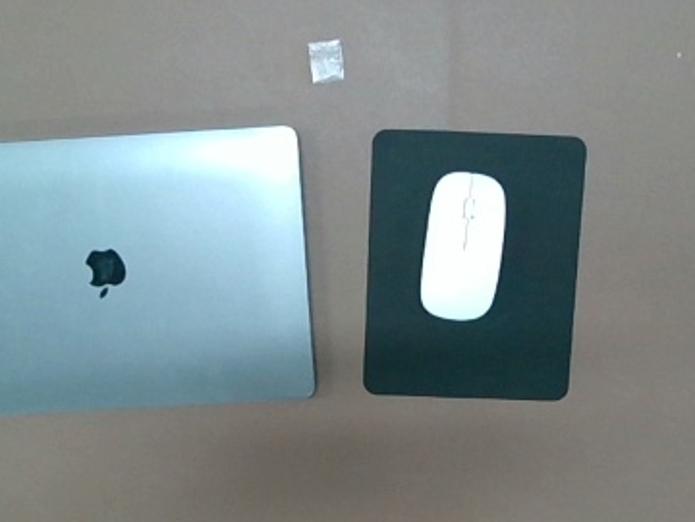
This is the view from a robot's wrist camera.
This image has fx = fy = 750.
<question>Guess how far the spot at <313, 401> is from the lens. (Unit: mm)</question>
<answer>Approx. 596 millimetres.</answer>
<question>Can you tell how far the spot at <315, 482> is from the camera, in mm?</question>
<answer>Approx. 603 millimetres.</answer>
<question>distance camera the spot at <24, 428>
(Unit: mm)</question>
<answer>Approx. 605 millimetres.</answer>
<question>Depth reading at the spot at <630, 401>, in mm?</question>
<answer>Approx. 588 millimetres.</answer>
<question>Let me know the depth of the spot at <192, 153>. (Unit: mm)</question>
<answer>Approx. 565 millimetres.</answer>
<question>how far between the spot at <564, 145> and the spot at <192, 153>
(Unit: mm)</question>
<answer>Approx. 281 millimetres.</answer>
<question>How far does the spot at <605, 213> lie from the point of view of this shot, in mm?</question>
<answer>Approx. 573 millimetres.</answer>
<question>Where along the depth axis is the spot at <564, 145>, counting from the camera, in mm?</question>
<answer>Approx. 567 millimetres.</answer>
